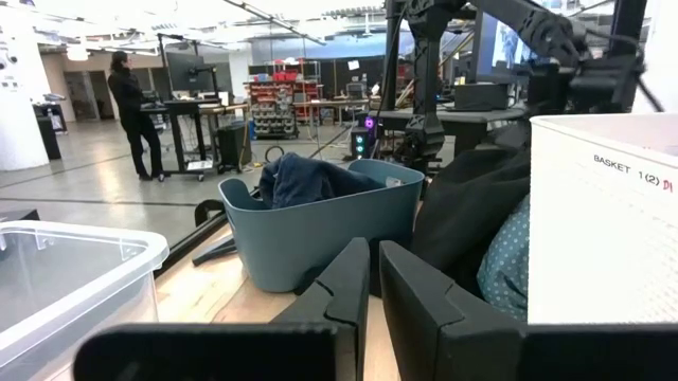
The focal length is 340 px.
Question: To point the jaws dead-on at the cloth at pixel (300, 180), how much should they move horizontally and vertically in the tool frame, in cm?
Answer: 6.0 cm left, then 6.9 cm down.

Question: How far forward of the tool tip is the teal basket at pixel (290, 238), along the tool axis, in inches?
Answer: About 8.7 in.

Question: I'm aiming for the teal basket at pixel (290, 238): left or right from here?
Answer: Left.

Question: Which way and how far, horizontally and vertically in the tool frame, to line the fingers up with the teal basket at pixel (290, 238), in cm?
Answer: 6.4 cm left, then 11.0 cm down.

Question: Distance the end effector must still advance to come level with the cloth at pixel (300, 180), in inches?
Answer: About 11.4 in.

